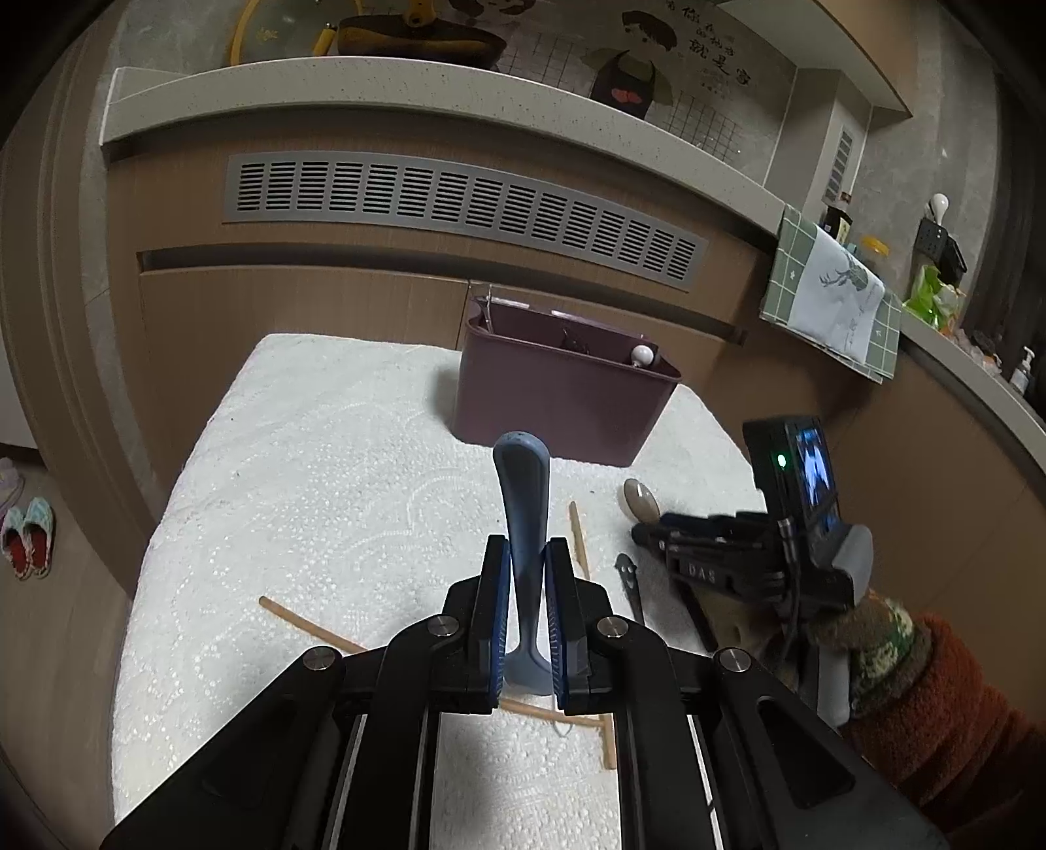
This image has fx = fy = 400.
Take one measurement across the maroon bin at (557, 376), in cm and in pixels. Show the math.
True size ≈ 13.4 cm
Edge pixels: (556, 456), (578, 317)
Size in pixels = sqrt((578 - 556)^2 + (456 - 317)^2) = 141 px
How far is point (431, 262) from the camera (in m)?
0.414
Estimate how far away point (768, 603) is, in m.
0.180
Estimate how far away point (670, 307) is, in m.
0.516
